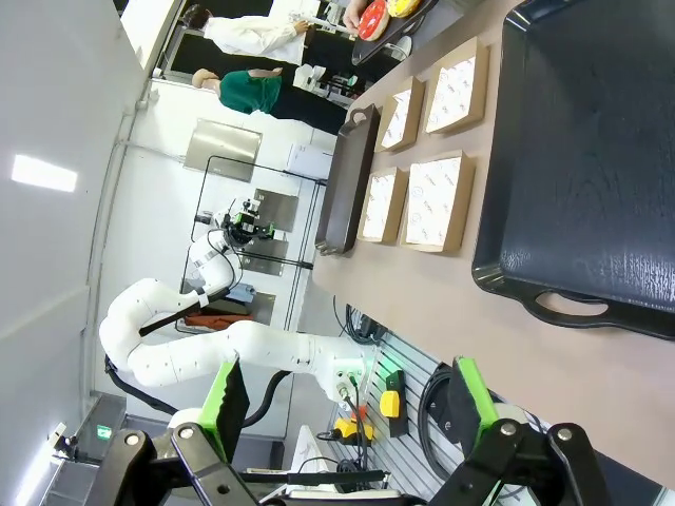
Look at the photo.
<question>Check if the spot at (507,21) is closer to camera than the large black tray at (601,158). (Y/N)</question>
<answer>N</answer>
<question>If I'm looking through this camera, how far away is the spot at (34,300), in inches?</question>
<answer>I'd estimate 83.0 inches.</answer>
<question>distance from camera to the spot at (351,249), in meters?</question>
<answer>It's roughly 0.892 meters from the lens.</answer>
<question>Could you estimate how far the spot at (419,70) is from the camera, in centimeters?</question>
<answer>Depth: 71.6 centimeters.</answer>
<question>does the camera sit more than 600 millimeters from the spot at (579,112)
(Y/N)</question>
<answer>N</answer>
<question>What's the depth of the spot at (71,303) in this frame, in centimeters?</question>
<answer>It's about 277.2 centimeters away.</answer>
